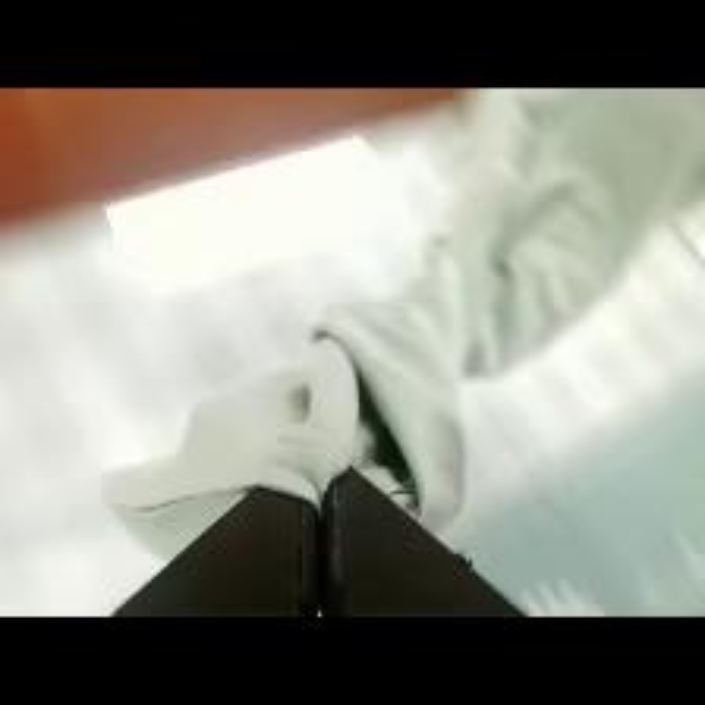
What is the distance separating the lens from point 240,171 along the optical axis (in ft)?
2.714

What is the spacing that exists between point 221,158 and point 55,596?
1.602ft

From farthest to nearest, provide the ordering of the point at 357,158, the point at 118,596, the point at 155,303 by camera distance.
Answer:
the point at 357,158
the point at 155,303
the point at 118,596

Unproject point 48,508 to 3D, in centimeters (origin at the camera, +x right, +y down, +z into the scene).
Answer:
(-21.9, 11.3, 59.3)

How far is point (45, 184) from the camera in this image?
0.745 metres

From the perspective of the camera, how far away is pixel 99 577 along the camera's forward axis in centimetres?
57.8

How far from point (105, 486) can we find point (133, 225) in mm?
275

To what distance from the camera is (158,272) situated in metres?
0.723

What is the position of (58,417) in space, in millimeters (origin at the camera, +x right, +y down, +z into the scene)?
(-224, 43, 627)

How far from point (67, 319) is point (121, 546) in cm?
21.2

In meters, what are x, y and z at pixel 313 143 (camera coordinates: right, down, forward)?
(-0.018, -0.259, 0.881)

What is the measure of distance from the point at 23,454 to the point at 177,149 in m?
0.371

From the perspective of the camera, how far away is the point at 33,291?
2.235 feet

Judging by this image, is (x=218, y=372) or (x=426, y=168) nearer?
(x=218, y=372)

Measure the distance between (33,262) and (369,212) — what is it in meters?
0.357

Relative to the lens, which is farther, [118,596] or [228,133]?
[228,133]

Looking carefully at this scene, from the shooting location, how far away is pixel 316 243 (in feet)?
2.612

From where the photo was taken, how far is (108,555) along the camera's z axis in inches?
23.14

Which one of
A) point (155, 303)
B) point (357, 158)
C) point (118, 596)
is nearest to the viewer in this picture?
point (118, 596)

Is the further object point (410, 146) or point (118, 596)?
point (410, 146)

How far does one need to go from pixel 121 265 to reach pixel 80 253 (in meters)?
0.040

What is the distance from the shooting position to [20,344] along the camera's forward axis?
650 millimetres

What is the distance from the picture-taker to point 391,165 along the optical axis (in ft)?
2.933
